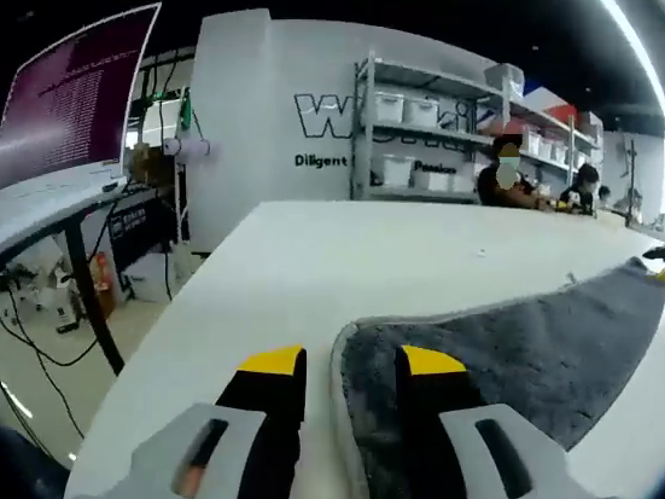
Can you estimate how far pixel (426,76) is from pixel (506,228) (meters)? 2.07 m.
Can you estimate how far pixel (264,199) is from pixel (409,45) (meters)? 2.41 m.
what is distance between pixel (340,30) and pixel (494,375)
Answer in meters. 3.07 m.
I'd like the distance from the camera to pixel (340,30). Answer in meters. 2.01 m.
what is distance of pixel (494,375) to the camera
Answer in meters. 0.14 m.
How much distance separates the camera from pixel (264,199) (meters)? 2.49 m.
Is pixel (506,228) or pixel (401,164) the nearer one? Pixel (506,228).
